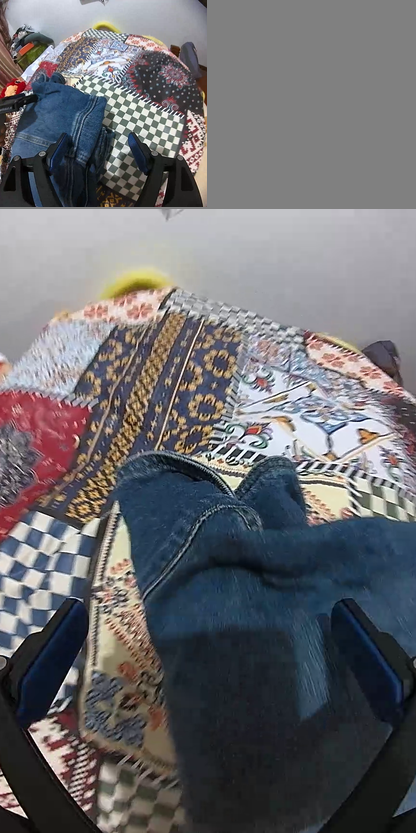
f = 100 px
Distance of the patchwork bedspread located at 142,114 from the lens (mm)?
190 millimeters, roughly.
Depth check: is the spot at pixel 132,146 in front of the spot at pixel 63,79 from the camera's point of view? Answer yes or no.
yes
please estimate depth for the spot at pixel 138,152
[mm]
Somewhere near 76 millimeters.
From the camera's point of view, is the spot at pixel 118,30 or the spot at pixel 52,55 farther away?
the spot at pixel 118,30
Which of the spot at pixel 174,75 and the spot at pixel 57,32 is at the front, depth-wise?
The spot at pixel 174,75 is closer.
